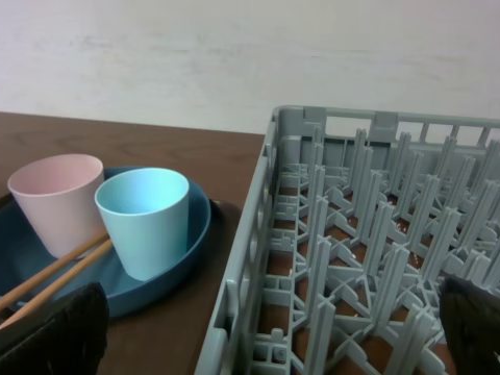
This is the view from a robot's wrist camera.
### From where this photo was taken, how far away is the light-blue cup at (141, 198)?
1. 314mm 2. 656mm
1

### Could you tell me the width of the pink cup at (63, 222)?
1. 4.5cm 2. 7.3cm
2

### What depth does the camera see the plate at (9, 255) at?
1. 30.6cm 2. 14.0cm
1

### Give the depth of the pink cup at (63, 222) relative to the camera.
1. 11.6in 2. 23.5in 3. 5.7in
1

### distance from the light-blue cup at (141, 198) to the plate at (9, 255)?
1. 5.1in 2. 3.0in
1

